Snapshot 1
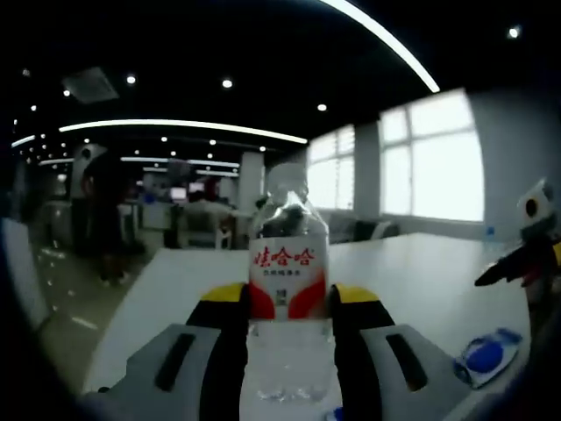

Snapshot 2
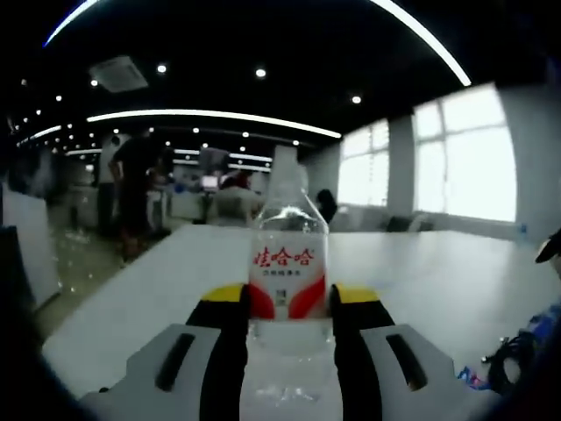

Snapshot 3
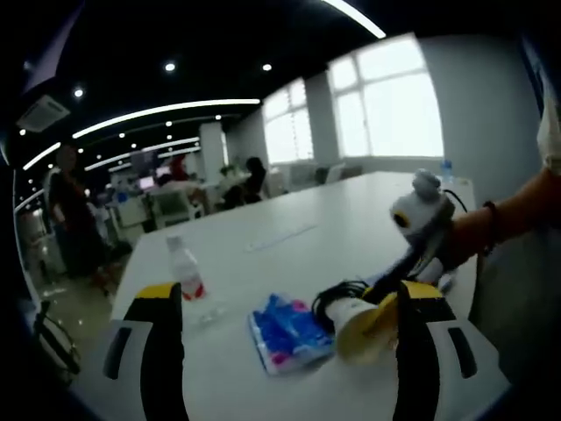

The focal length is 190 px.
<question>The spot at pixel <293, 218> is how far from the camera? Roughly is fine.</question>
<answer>3 feet</answer>
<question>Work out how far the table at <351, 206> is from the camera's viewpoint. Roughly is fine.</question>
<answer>3 feet</answer>
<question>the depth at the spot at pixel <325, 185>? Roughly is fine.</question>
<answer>5 feet</answer>
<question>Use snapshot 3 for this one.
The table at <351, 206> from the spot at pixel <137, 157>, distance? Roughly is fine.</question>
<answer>10 feet</answer>
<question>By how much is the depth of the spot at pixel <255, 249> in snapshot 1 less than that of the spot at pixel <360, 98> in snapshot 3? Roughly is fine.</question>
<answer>7 feet</answer>
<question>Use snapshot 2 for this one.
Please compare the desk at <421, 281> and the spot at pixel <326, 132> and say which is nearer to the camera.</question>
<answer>the desk at <421, 281></answer>
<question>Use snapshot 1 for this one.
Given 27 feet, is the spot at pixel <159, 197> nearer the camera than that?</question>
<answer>yep</answer>
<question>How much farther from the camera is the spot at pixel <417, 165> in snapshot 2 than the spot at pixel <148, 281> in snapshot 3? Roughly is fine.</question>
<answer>6 feet</answer>
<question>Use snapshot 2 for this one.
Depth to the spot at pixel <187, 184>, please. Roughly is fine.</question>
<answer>14 feet</answer>
